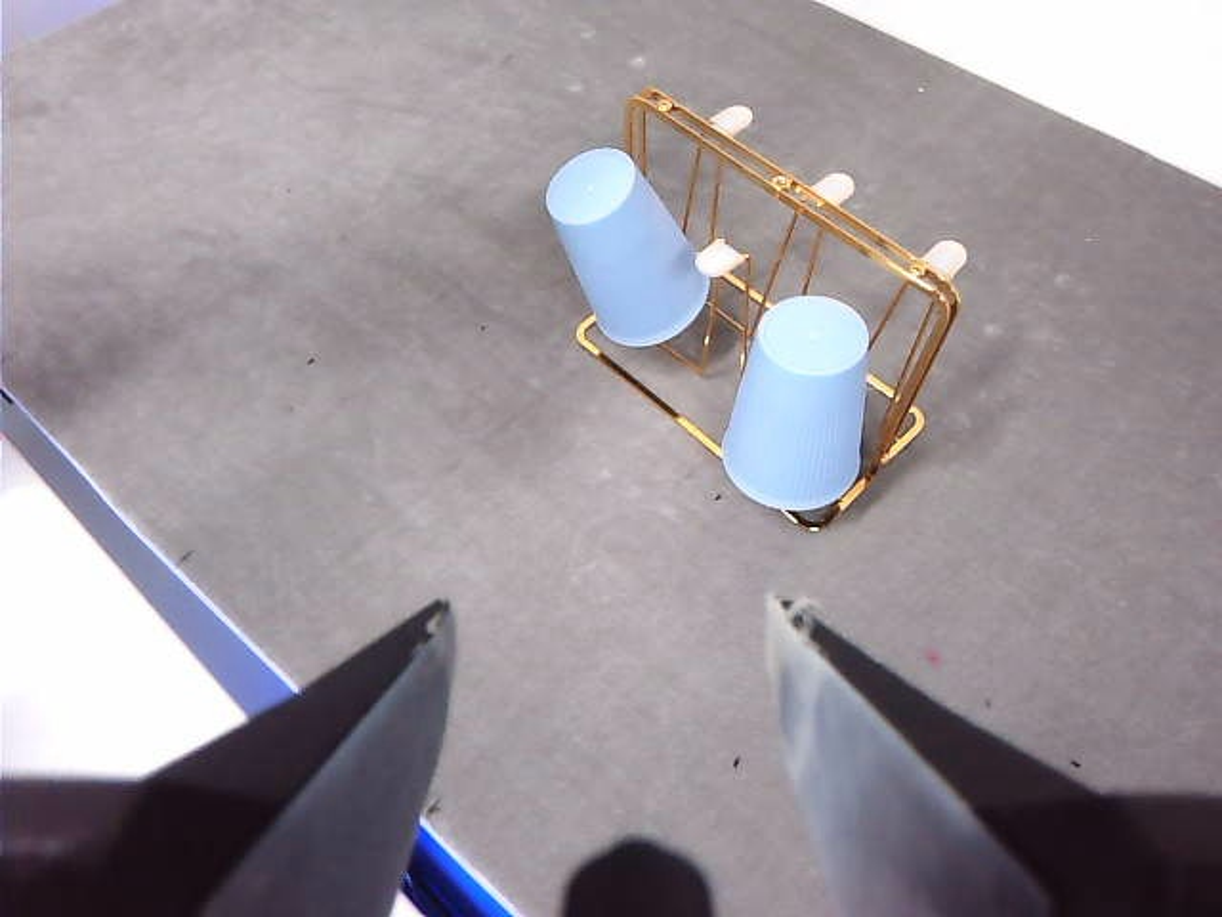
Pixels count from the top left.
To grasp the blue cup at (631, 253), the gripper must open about 2.4 in.
